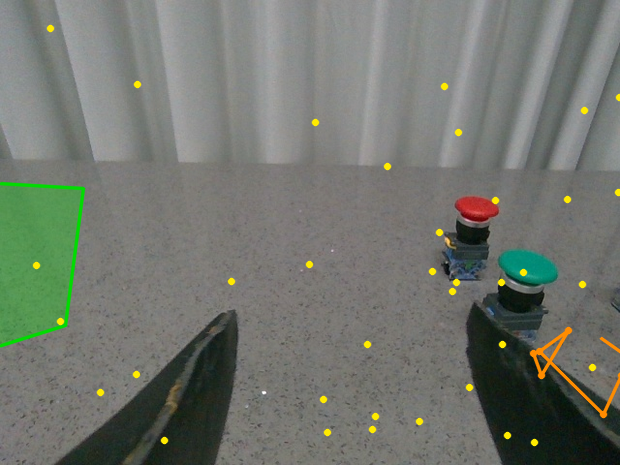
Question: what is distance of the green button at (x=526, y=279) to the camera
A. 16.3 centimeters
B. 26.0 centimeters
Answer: B

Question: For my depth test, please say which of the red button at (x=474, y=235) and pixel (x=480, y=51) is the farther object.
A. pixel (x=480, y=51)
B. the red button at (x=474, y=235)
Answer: A

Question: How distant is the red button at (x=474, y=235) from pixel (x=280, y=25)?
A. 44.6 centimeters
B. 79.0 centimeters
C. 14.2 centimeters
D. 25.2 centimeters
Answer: A

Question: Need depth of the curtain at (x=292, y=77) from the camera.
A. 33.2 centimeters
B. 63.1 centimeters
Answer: B

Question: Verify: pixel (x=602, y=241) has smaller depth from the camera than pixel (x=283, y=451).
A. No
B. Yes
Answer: A

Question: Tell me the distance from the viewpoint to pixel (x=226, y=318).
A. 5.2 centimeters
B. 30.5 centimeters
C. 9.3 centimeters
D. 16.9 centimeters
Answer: C

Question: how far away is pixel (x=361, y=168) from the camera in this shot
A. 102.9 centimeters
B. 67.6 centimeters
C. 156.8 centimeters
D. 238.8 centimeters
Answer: B

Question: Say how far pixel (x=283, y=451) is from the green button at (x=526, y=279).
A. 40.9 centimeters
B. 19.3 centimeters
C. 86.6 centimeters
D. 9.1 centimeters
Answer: B

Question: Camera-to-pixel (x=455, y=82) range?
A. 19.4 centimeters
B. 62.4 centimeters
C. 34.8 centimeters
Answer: B

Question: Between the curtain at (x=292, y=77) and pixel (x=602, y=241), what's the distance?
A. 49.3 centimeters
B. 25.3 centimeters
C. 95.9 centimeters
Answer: A

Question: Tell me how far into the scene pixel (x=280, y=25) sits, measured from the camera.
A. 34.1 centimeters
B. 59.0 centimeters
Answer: B

